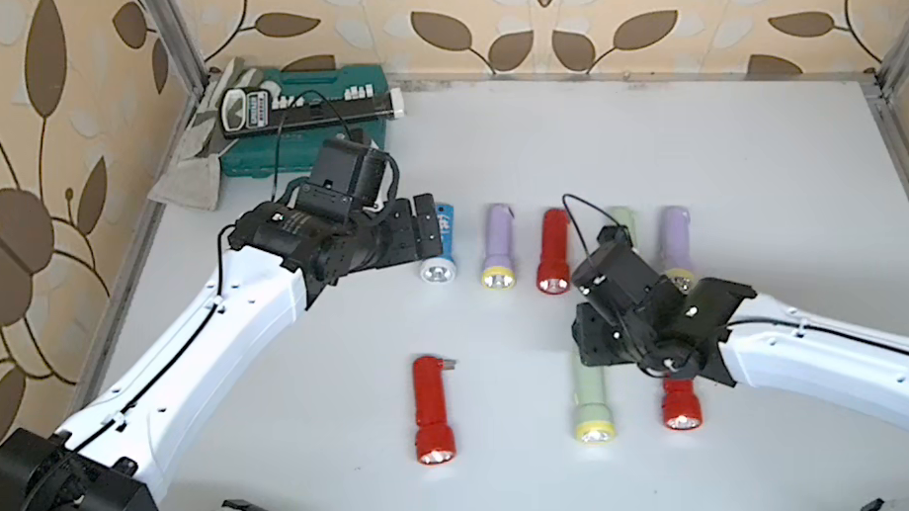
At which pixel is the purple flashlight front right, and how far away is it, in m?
(675, 223), 1.021 m
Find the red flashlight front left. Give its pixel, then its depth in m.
(436, 441), 0.836 m
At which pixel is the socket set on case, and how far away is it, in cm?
(239, 112), 109.6 cm
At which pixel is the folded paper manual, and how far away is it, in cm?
(194, 181), 109.3 cm
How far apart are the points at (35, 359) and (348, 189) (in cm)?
53.1
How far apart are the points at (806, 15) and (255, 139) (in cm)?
86.9
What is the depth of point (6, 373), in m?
0.81
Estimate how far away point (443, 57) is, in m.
1.24
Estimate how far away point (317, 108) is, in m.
1.10
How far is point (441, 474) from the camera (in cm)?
83.6
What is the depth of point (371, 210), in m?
0.75
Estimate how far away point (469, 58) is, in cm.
124.0
